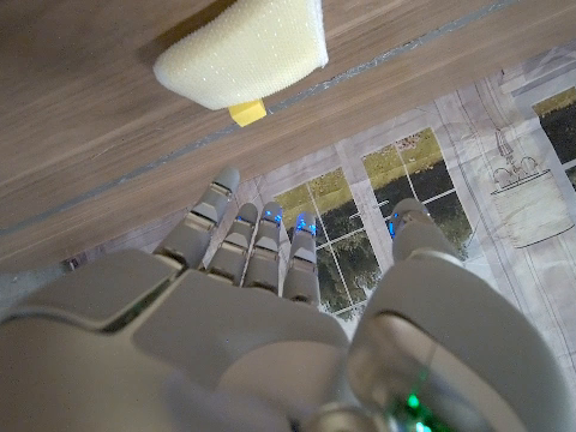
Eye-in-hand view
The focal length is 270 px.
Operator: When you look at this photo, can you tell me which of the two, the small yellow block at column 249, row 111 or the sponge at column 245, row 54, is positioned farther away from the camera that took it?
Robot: the small yellow block
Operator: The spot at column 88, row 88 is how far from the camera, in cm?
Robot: ~16.6 centimeters
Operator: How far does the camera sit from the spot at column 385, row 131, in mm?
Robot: ~535 millimeters
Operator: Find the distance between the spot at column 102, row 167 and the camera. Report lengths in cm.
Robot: ~26.0 centimeters
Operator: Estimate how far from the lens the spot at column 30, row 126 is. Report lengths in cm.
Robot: ~17.6 centimeters
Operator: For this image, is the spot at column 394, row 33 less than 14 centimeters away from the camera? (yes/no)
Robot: no
